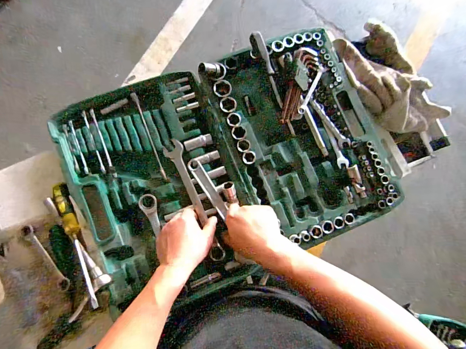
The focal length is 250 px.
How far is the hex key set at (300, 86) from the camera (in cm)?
55.1
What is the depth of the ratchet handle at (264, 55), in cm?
55.4
